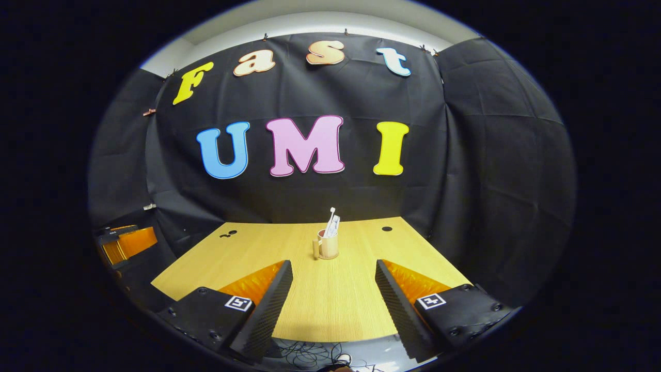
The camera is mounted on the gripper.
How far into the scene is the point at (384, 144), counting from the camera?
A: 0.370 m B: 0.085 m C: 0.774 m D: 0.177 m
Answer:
C: 0.774 m
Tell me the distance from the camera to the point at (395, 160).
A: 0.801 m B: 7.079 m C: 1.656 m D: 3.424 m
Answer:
A: 0.801 m
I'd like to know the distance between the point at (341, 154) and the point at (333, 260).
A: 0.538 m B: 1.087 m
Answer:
A: 0.538 m
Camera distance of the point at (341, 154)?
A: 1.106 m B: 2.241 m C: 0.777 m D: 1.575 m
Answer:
C: 0.777 m
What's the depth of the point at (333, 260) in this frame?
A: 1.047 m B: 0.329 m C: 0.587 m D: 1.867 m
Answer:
C: 0.587 m
